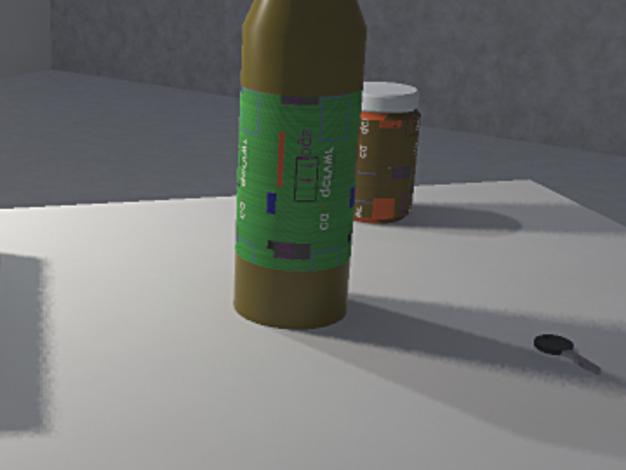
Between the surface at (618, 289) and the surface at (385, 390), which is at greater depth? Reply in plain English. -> The surface at (618, 289), I'd say.
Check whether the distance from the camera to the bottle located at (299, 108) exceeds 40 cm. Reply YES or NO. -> YES
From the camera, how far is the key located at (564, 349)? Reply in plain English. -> The depth is 65.1 cm.
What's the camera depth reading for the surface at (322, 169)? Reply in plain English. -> The camera is 63.0 cm from the surface at (322, 169).
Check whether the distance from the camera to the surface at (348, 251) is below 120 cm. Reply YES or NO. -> YES
